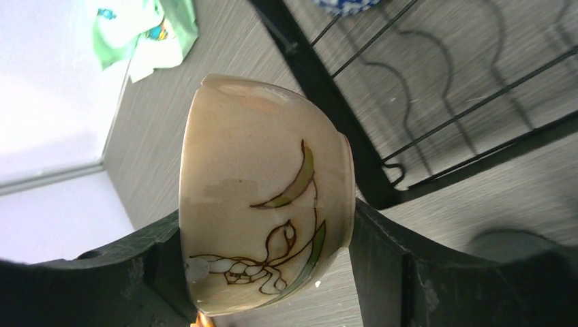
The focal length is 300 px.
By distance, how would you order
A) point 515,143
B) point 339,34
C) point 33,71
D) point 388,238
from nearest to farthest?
1. point 388,238
2. point 515,143
3. point 339,34
4. point 33,71

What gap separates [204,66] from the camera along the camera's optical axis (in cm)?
43.0

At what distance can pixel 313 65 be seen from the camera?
0.263 metres

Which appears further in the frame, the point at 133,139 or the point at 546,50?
the point at 133,139

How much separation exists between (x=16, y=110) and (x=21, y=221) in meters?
0.348

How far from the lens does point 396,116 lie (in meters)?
0.266

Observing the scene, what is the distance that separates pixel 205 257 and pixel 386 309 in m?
0.061

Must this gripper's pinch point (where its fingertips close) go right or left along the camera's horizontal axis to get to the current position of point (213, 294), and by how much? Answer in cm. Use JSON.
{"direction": "left", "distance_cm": 2.2}

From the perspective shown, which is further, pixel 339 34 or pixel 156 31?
pixel 156 31

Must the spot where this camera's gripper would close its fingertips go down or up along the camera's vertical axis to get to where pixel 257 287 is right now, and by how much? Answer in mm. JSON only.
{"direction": "down", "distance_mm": 25}

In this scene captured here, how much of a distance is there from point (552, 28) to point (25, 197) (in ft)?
3.518

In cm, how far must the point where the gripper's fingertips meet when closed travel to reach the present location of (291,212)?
4.8

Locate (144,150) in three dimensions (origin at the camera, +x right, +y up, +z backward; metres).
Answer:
(-0.312, 0.038, -0.648)

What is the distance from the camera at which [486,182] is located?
0.232m

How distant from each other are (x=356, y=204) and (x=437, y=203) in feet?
0.553

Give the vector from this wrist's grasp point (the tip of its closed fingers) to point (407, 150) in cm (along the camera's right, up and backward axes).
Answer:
(11.4, 3.3, -11.8)

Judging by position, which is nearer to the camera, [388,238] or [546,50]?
[388,238]

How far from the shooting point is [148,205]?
71.6 cm

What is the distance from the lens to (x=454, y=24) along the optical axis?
21.9 cm

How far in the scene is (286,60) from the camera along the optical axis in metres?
0.243

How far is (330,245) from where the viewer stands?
11.3cm

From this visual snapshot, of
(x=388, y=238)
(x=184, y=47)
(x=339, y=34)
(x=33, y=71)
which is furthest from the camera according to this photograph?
(x=33, y=71)

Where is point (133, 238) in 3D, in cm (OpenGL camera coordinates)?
(-4.7, -2.2, -9.0)

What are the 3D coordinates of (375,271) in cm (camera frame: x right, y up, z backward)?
(3.2, -3.7, -10.3)

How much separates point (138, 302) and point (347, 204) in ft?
0.250

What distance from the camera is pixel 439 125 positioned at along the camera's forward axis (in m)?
0.244

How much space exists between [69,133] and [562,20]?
88.7 cm
